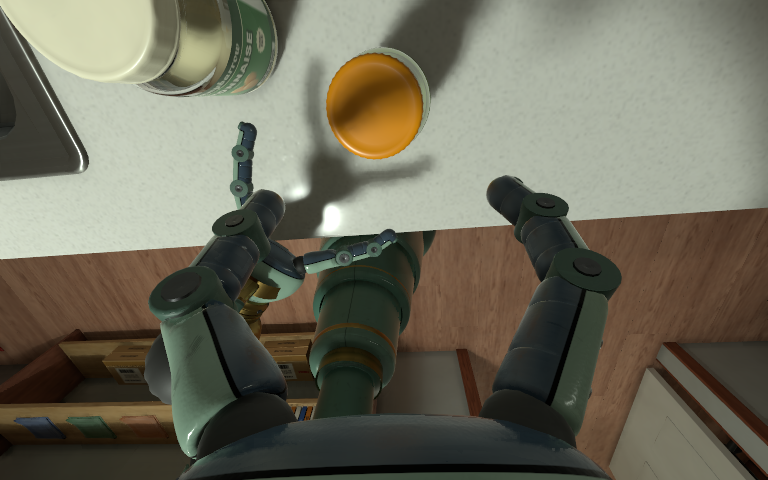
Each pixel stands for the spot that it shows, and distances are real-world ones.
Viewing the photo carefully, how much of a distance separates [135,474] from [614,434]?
262.2 centimetres

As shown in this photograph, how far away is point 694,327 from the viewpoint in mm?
1475

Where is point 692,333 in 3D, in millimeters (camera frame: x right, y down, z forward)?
(1567, 475, 1492)

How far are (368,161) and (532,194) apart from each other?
21.6 cm

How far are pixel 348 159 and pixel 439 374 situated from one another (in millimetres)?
1478

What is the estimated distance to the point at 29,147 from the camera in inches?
11.20

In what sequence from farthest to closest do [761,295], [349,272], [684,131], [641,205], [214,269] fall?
[761,295] → [349,272] → [641,205] → [684,131] → [214,269]

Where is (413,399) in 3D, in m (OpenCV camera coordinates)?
(0.140, 0.757, 1.395)

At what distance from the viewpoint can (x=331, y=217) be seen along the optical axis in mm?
305

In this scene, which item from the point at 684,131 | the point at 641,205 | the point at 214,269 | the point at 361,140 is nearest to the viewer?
the point at 214,269

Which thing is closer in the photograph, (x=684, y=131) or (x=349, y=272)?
(x=684, y=131)

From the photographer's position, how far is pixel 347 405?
44.4 cm

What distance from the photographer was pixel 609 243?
1.290m

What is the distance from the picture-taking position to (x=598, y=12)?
0.219m

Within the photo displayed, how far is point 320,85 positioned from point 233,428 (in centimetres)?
26.5

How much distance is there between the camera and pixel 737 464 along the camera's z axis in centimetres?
118.4

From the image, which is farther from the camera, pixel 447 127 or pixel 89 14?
pixel 447 127

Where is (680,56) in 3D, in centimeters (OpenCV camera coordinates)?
(23.1, -14.3, 22.8)

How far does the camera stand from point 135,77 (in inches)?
5.58

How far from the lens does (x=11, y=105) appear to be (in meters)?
0.434

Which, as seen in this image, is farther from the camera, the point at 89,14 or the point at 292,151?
the point at 292,151

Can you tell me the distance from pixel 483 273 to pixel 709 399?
3.670ft

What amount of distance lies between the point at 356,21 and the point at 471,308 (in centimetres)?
143.9
